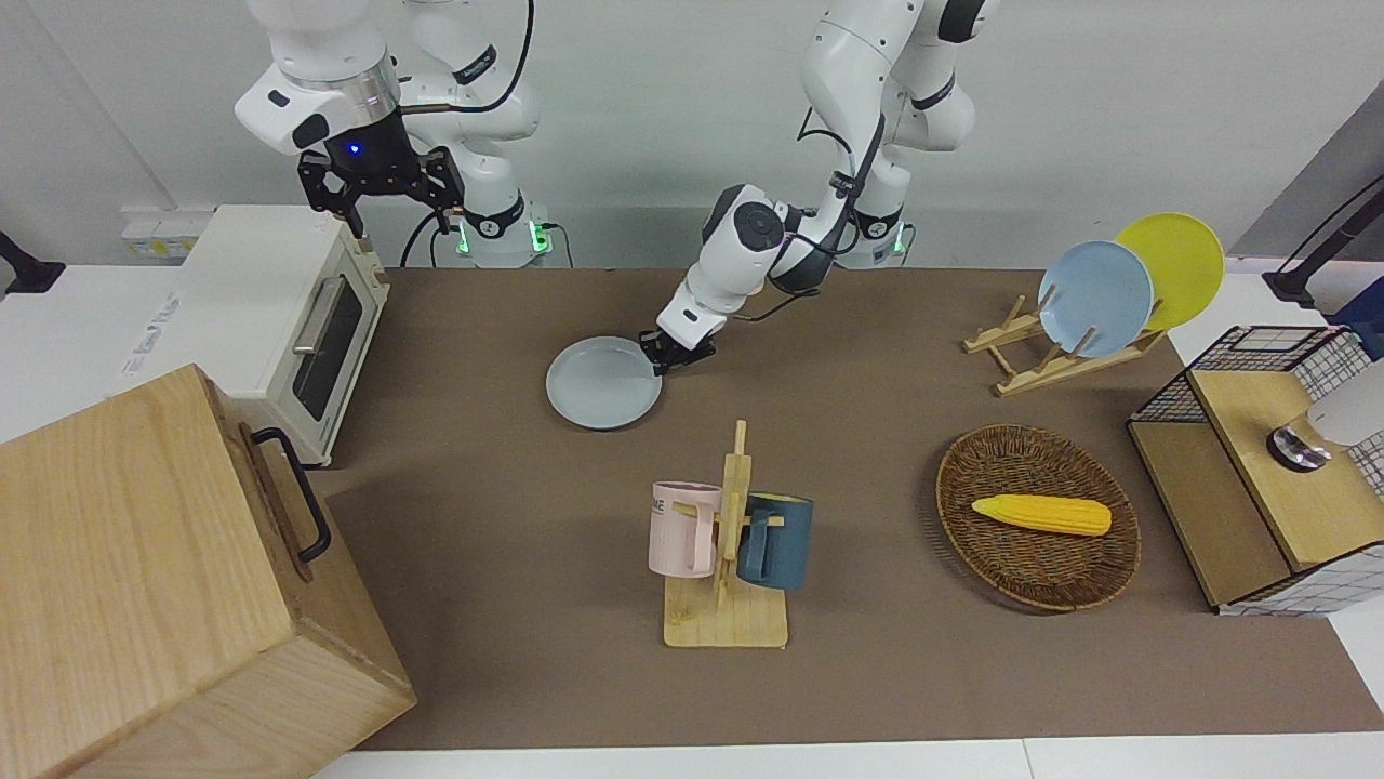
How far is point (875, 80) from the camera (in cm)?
82.1
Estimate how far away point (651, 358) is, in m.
1.036
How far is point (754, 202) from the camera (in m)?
0.827
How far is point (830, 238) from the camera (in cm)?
89.9
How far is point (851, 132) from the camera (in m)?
0.848
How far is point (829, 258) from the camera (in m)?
0.906
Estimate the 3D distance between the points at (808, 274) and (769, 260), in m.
0.100
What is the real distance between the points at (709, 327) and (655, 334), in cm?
12.6
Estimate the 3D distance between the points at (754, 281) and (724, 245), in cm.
6.5
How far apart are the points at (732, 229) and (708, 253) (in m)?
0.052
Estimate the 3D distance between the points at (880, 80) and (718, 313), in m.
0.354
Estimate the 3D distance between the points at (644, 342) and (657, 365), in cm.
7.9
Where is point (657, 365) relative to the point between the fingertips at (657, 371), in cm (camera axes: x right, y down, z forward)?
0.1, -1.0, -2.8
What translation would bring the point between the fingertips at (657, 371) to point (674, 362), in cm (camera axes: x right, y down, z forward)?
2.8, -1.3, -3.9
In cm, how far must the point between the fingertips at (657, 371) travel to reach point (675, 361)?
5.1
